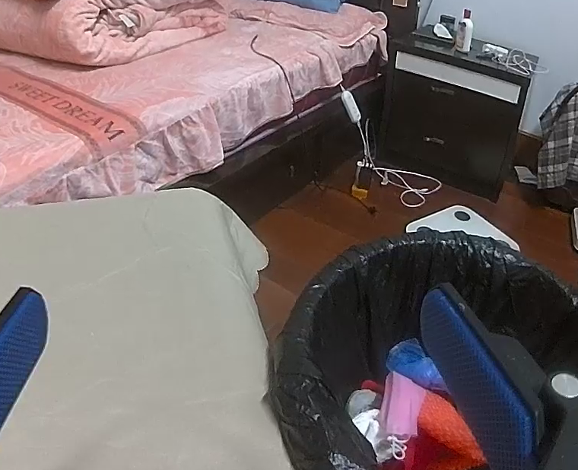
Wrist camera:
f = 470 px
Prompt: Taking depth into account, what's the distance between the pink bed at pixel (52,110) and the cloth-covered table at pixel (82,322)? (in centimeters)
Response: ~67.2 centimeters

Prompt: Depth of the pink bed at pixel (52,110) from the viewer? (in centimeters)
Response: Close to 88.2 centimeters.

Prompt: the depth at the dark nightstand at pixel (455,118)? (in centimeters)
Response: I'd say 147.0 centimeters.

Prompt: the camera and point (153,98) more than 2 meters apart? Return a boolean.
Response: false

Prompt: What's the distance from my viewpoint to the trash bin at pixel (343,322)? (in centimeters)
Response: Close to 45.8 centimeters.

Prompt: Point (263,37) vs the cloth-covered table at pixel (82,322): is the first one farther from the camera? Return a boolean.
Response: true

